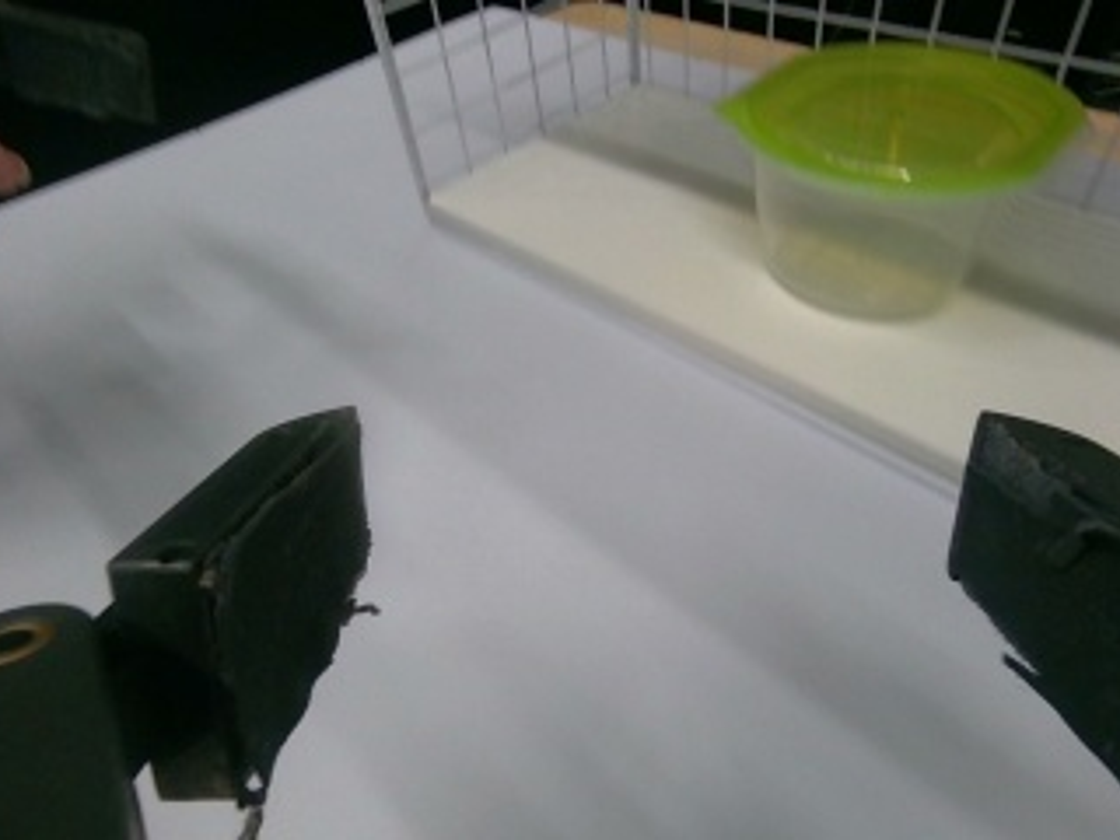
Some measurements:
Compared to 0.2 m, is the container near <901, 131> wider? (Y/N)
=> N
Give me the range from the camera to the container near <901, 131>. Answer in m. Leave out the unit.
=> 0.252
